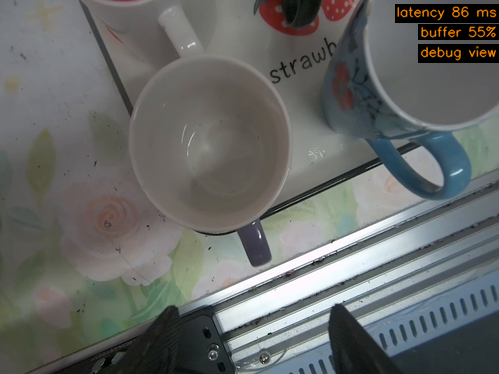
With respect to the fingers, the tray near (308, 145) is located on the right.
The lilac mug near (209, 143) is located 5.8 inches from the end effector's fingertips.
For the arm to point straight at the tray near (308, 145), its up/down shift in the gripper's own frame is 1.2 inches up.
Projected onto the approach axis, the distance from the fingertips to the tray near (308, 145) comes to 5.5 inches.
